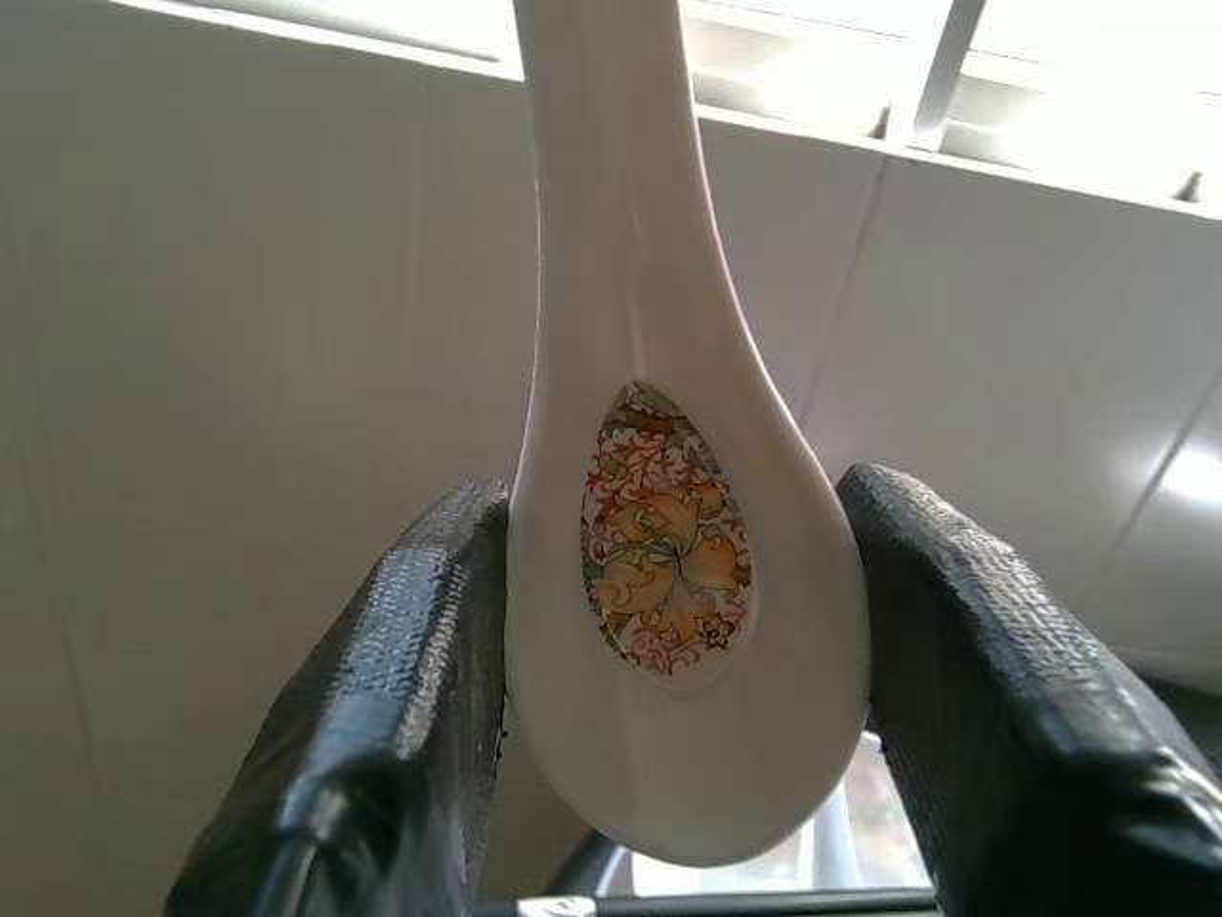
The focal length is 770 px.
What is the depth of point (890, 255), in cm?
34.7
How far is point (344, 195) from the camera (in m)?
0.326
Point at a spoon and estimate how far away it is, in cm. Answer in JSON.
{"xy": [659, 554], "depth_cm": 9.1}
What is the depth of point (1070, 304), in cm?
36.2
